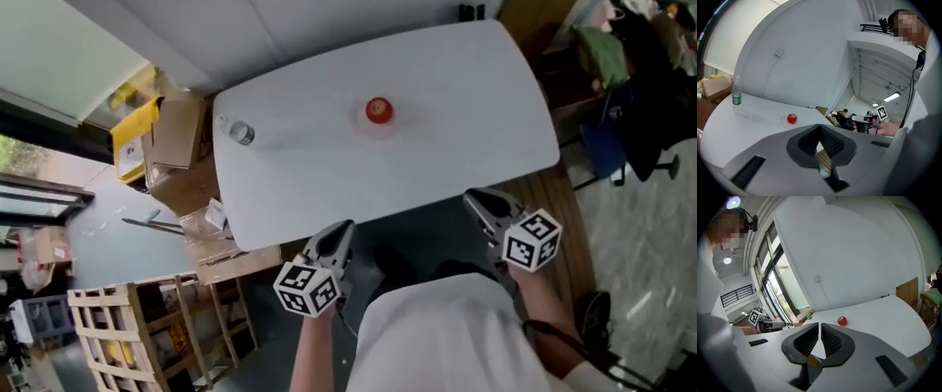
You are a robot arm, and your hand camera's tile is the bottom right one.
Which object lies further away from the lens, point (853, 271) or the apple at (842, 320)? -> That's point (853, 271).
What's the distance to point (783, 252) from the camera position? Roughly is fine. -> 127 cm.
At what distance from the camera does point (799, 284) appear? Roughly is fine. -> Roughly 96 cm.
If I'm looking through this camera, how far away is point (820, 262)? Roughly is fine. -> 73 cm.
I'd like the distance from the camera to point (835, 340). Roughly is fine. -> Close to 6 cm.
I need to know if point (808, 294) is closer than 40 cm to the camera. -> no
